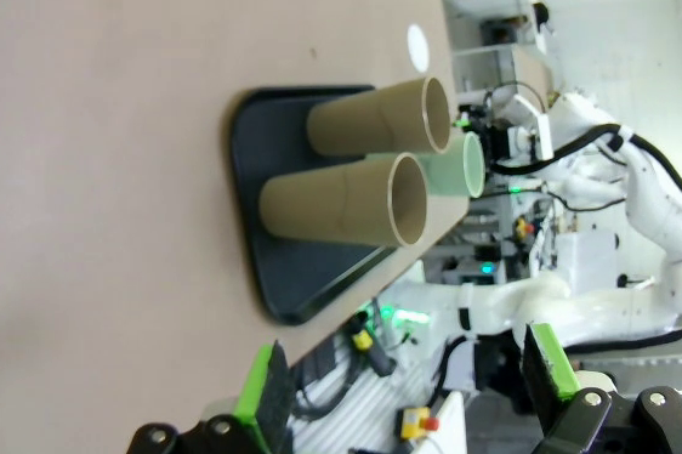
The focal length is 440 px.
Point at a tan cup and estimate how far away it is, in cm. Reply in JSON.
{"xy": [365, 202], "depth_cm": 37.2}
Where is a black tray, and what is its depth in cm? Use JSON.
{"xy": [300, 274], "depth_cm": 50.1}
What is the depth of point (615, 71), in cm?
420.0
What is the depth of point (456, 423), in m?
1.169
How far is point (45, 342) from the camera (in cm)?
23.7
